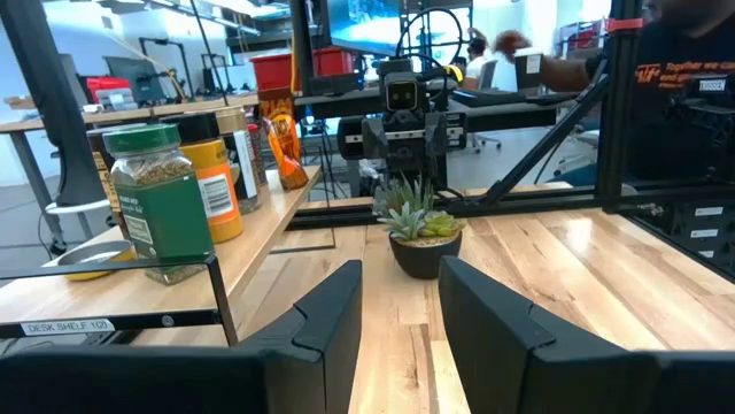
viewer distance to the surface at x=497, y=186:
0.71 metres
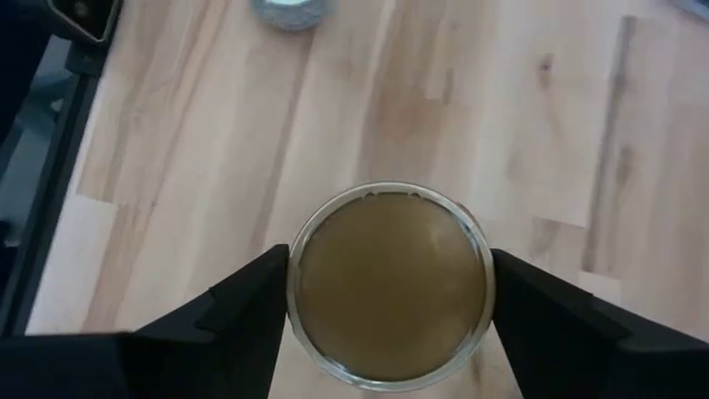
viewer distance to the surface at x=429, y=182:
0.26 metres
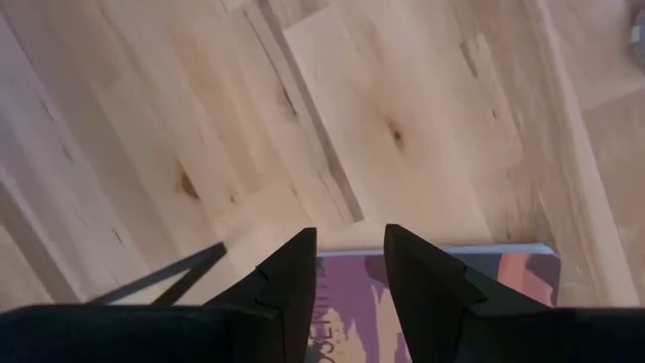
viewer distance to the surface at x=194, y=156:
0.29 metres
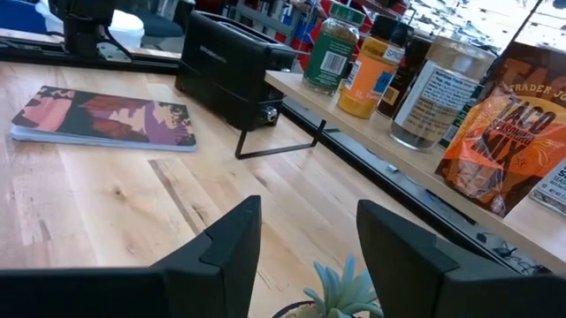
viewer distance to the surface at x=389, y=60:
0.31 metres
